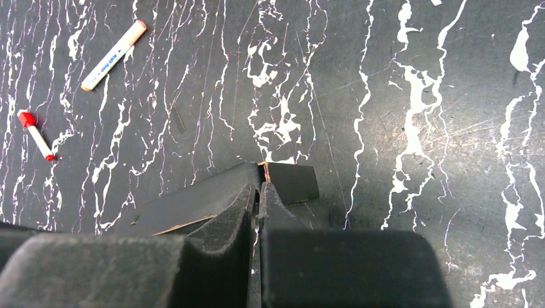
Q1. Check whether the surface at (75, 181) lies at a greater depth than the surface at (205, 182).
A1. Yes

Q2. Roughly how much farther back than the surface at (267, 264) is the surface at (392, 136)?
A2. Roughly 0.16 m.

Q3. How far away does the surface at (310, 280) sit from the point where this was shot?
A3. Depth: 0.03 m.

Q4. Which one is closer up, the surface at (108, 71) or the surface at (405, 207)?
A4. The surface at (405, 207).

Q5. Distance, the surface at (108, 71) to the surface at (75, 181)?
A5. approx 0.15 m

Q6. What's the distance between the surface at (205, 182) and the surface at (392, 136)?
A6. About 0.13 m, straight-line.

